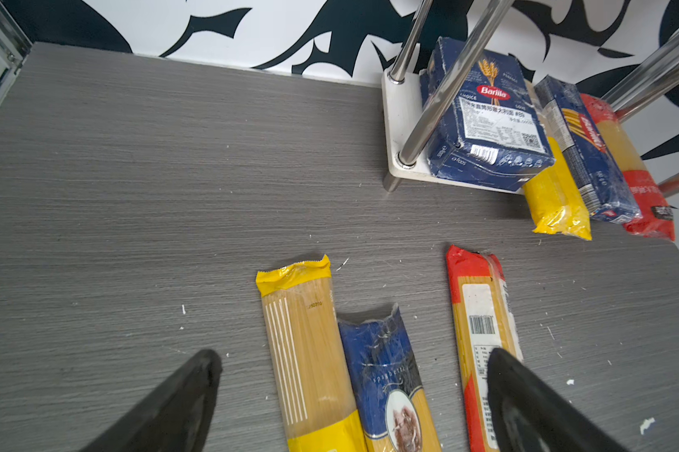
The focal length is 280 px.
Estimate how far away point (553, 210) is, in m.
0.38
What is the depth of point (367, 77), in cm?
56.8
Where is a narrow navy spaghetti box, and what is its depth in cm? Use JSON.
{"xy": [610, 201], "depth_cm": 39.4}
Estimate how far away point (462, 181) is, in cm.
37.8
